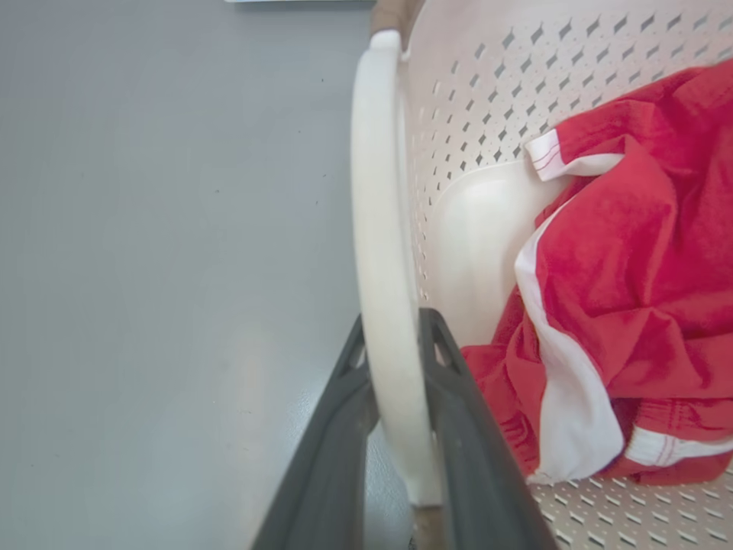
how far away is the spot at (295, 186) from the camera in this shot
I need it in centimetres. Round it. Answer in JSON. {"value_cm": 41}
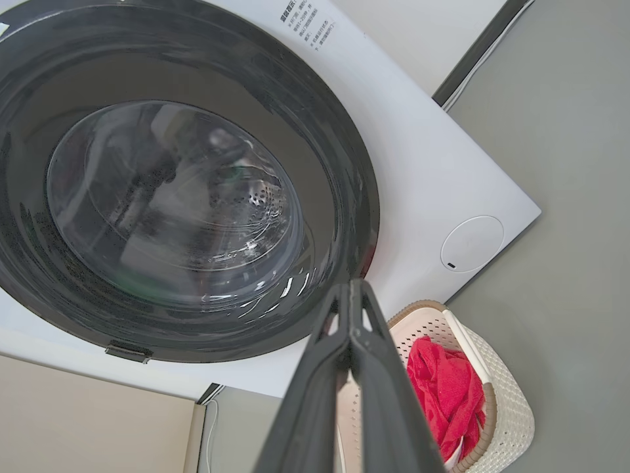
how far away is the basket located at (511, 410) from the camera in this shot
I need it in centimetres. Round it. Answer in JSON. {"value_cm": 34}
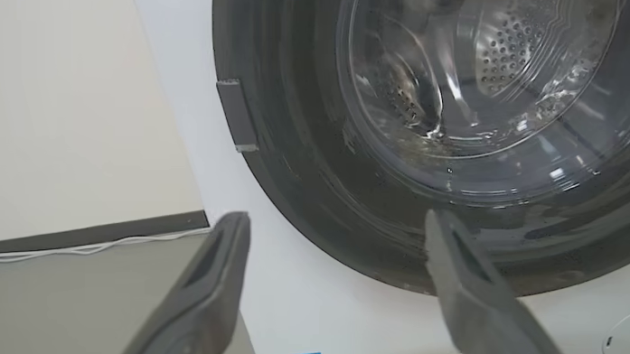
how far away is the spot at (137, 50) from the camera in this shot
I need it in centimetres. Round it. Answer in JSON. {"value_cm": 98}
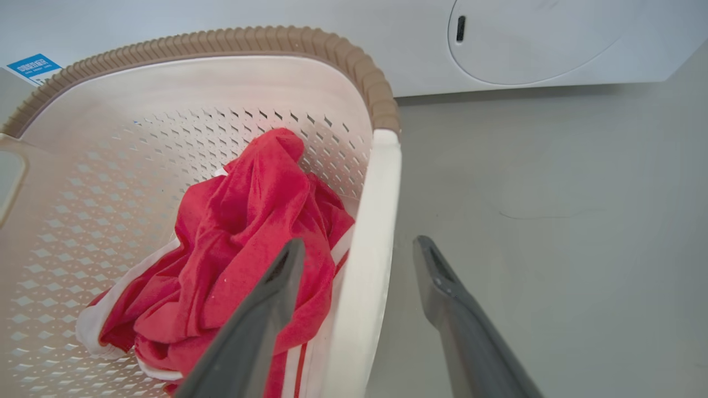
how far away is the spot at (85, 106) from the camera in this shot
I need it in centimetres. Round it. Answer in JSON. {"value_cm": 19}
